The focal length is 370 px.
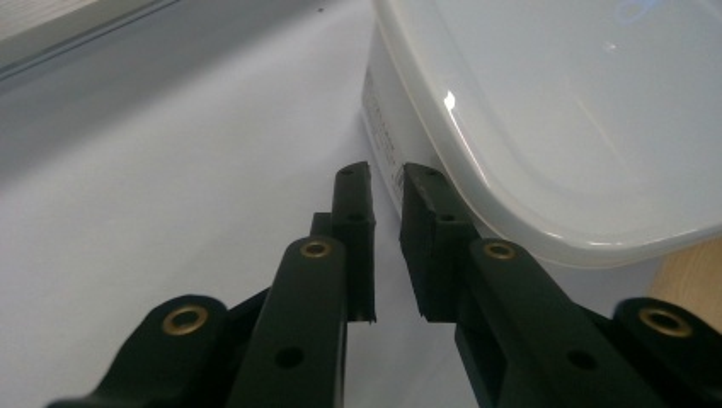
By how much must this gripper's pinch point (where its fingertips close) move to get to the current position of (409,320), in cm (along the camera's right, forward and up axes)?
(0.7, 1.8, -3.9)

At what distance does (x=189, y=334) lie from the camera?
0.058 m

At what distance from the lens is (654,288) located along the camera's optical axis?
0.514ft

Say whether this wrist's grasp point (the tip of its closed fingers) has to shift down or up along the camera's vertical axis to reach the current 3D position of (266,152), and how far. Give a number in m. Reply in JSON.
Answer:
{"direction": "up", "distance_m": 0.023}

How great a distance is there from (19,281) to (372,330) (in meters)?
0.113

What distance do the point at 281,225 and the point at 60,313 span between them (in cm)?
7.3

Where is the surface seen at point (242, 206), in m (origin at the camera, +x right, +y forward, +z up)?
(-0.044, 0.138, -0.001)

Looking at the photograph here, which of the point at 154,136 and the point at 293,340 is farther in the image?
the point at 154,136

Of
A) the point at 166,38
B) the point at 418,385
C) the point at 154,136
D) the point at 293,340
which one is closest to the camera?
the point at 293,340

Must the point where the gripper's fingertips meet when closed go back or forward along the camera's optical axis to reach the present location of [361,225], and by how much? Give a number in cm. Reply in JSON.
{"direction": "back", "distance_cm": 3.0}

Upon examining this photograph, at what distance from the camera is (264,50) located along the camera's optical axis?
0.565 feet

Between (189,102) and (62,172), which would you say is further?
(189,102)

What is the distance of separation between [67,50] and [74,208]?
7.5 centimetres

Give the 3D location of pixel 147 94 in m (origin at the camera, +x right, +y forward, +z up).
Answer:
(-0.089, 0.152, 0.046)

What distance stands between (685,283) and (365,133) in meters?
0.155

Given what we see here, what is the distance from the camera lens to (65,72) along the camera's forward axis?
0.151 m

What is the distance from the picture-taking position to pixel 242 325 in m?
0.067

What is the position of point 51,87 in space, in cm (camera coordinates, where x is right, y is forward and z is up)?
(-12.4, 14.7, 4.7)

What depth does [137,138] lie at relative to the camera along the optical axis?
0.470ft

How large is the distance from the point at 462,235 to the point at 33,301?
0.428ft

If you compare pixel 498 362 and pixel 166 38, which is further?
pixel 166 38

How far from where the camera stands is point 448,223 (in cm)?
7.9

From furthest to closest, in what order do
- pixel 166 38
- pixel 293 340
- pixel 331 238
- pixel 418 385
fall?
pixel 166 38 > pixel 418 385 > pixel 331 238 > pixel 293 340

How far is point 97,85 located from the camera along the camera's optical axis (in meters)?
0.151

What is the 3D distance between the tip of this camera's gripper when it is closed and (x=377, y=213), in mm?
31

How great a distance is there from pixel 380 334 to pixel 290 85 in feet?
0.368

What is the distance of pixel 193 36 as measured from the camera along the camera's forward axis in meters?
0.169
